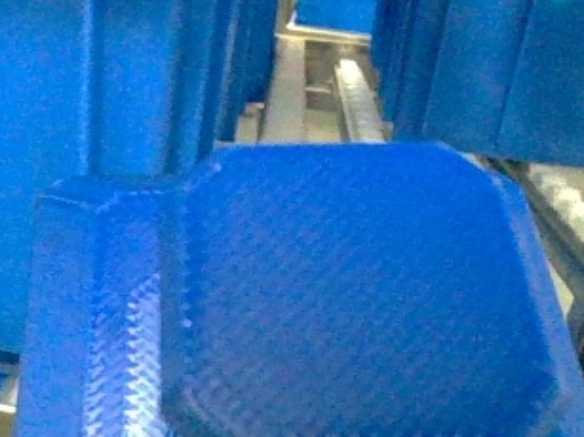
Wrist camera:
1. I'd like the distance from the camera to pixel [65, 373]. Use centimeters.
6.0 cm
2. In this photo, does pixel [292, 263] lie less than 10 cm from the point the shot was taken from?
yes
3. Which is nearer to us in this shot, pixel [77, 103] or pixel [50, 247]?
pixel [50, 247]
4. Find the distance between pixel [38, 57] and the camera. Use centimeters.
26.0 cm
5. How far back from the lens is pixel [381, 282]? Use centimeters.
6.2 cm
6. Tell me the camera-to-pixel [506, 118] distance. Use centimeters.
71.2 cm
